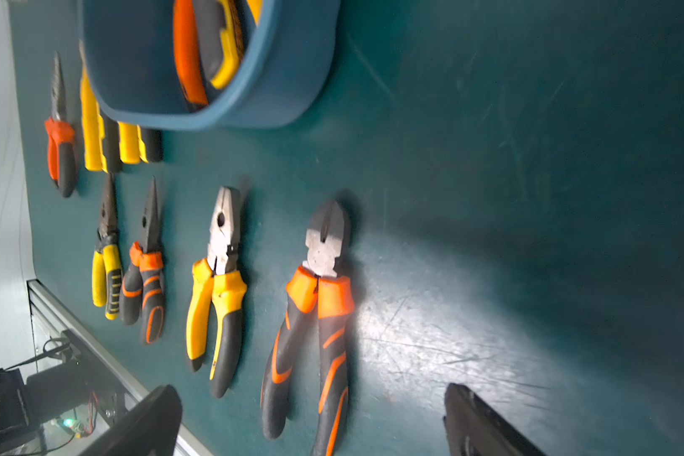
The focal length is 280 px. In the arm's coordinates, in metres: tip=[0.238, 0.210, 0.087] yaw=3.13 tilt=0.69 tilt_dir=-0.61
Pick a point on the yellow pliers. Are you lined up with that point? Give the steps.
Yellow pliers: pixel (218, 283)
Going straight down, the gripper lands at: (384, 329)
Gap right in the picture ≈ -0.118 m
Gap up in the picture ≈ 0.013 m
Picture right, in the arm's axes = (cos(yaw), sin(yaw)) = (cos(3.13), sin(3.13)) = (-1.000, 0.012)
Picture up, in the arm's axes = (-sin(yaw), cos(yaw)) = (-0.012, -1.000)
Move = gap right × picture right + gap up × picture up = -0.118 × (-1.000, 0.012) + 0.013 × (-0.012, -1.000) = (0.118, -0.014) m
New position = tip + move = (0.238, 0.210) + (0.118, -0.014) = (0.356, 0.196) m
Length of the move = √(0.118² + (-0.014)²) = 0.119 m
Lined up (within 0.02 m)? 0.119 ≥ 0.02, so no
